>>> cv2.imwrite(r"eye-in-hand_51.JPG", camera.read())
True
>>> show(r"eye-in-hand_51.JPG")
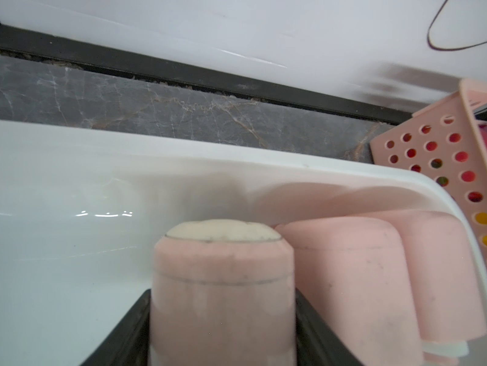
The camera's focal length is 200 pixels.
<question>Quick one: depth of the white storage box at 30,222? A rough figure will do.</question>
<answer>I'd say 0.12 metres.</answer>
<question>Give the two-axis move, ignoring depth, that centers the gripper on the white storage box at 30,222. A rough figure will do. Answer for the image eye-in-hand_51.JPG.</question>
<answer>Move 0.11 metres left and 0.01 metres up to align with the white storage box at 30,222.</answer>
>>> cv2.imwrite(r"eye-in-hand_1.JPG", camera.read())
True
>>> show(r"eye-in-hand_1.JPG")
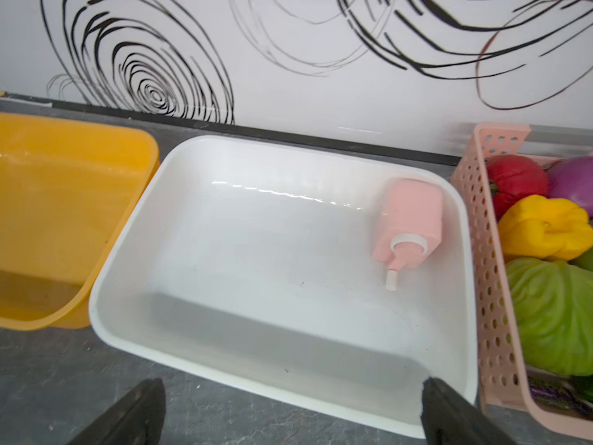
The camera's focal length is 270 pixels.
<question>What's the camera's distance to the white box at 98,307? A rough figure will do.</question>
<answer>Approximately 0.25 metres.</answer>
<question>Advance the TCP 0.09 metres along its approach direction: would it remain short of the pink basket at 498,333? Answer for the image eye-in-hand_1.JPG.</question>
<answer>Yep.</answer>
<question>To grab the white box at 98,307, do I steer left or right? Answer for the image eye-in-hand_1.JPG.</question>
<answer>Left for the white box at 98,307.</answer>
